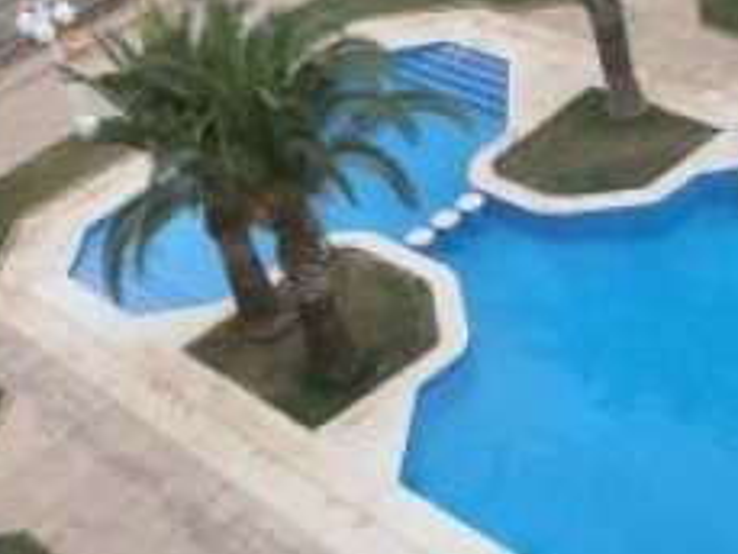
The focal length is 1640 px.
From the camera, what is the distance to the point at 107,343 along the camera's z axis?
24.2 metres

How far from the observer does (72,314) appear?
25085 millimetres

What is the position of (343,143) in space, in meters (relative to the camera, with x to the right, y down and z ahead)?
(-0.31, -1.67, 20.51)

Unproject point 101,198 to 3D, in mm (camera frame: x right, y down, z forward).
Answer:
(-4366, -1328, 27841)

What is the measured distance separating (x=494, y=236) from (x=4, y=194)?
8781 millimetres

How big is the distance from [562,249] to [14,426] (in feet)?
26.3

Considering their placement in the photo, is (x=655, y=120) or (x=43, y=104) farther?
(x=43, y=104)

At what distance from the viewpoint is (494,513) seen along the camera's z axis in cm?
1997

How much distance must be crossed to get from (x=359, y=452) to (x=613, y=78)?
25.7ft

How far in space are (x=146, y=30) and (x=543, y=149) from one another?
285 inches

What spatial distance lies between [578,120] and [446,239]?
3135 millimetres

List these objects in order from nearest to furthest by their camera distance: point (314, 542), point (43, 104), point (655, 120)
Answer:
point (314, 542), point (655, 120), point (43, 104)

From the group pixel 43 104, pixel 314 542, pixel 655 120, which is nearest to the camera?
pixel 314 542

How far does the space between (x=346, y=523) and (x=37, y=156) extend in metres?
12.1

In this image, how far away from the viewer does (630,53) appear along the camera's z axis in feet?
84.4

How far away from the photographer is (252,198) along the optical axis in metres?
20.4

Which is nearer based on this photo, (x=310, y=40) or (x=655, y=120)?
(x=310, y=40)

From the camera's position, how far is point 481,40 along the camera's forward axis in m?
29.3

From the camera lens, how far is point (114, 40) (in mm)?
21735

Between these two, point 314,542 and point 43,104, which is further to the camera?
point 43,104

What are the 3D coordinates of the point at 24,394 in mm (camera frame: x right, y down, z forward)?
(-4713, 1598, 23676)

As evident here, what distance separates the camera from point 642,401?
21216 millimetres

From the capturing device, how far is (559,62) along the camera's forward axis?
91.2ft
